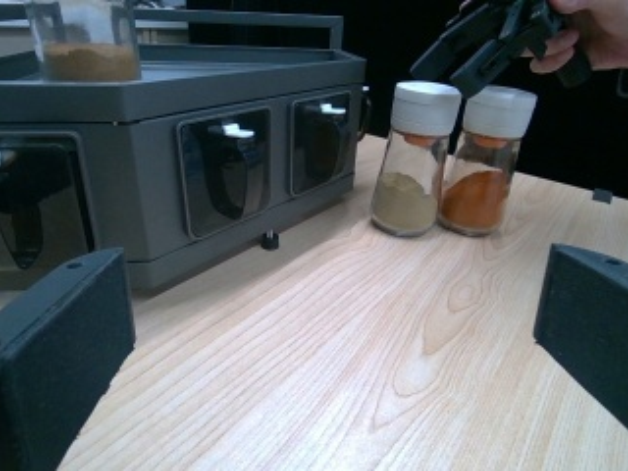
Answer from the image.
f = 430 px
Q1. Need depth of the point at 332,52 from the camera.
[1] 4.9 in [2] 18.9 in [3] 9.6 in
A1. [2] 18.9 in

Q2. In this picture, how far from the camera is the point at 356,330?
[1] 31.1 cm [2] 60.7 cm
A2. [1] 31.1 cm

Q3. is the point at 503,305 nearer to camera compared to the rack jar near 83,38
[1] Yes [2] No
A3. [2] No

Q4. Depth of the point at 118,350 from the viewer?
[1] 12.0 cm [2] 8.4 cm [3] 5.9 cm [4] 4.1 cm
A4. [2] 8.4 cm

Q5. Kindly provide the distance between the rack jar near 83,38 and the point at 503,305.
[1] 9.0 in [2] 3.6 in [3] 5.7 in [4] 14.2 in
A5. [4] 14.2 in

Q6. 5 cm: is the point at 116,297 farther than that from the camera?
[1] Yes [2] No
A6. [1] Yes

